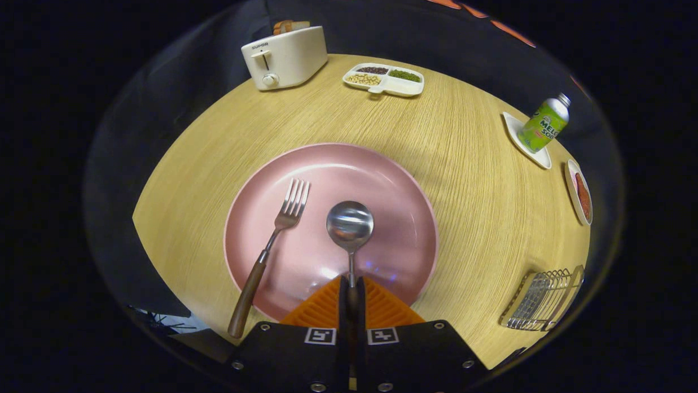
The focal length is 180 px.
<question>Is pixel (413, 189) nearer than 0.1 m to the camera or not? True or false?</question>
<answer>False</answer>
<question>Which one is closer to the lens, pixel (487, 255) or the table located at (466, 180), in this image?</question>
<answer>Pixel (487, 255)</answer>
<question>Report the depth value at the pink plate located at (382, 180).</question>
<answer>About 202 mm</answer>
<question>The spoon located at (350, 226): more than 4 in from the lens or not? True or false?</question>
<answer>True</answer>
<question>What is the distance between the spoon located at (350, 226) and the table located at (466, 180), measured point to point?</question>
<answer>About 176 mm</answer>
